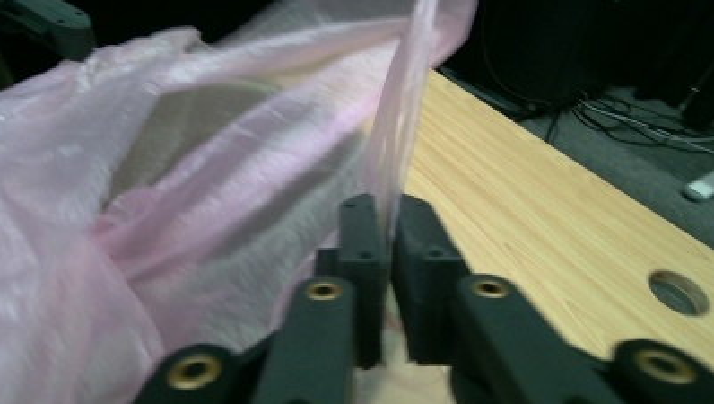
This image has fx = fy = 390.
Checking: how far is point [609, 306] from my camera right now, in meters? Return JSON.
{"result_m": 0.353}
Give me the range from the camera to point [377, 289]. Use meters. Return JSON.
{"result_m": 0.076}
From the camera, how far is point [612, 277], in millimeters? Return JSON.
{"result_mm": 376}
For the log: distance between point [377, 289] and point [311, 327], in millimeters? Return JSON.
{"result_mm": 20}
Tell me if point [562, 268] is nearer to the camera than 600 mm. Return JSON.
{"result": true}
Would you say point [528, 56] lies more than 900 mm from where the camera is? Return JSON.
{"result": true}
